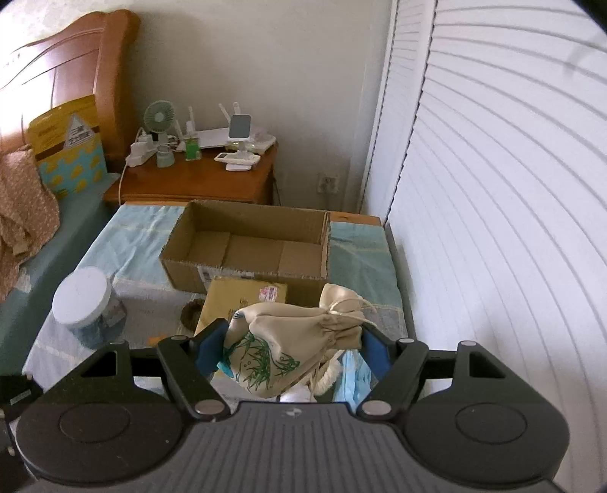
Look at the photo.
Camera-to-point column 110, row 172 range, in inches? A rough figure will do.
32
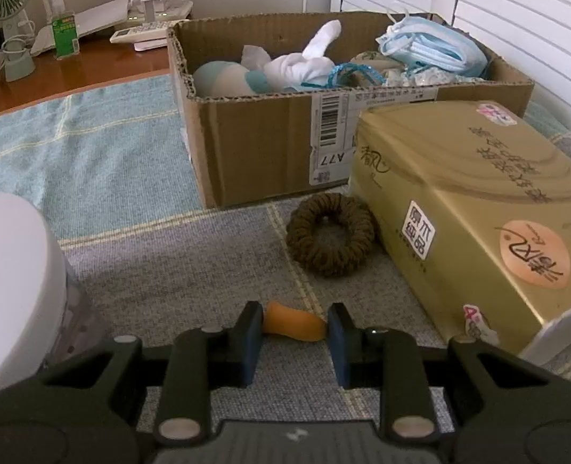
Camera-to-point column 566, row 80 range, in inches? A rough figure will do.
12
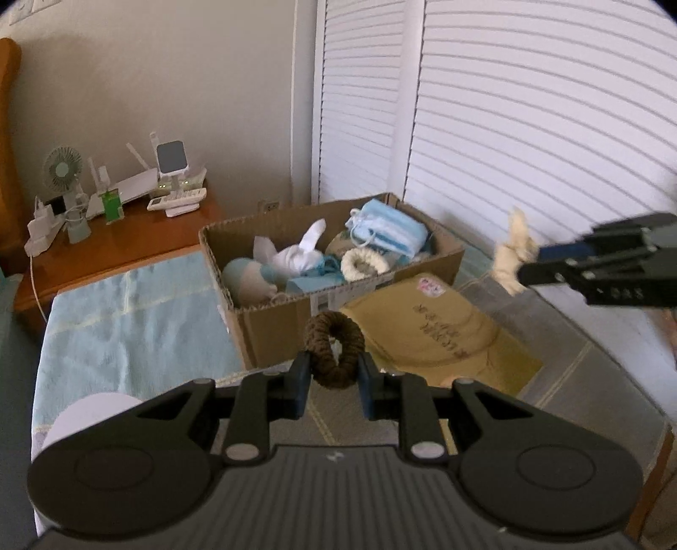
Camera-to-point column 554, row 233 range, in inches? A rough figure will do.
12
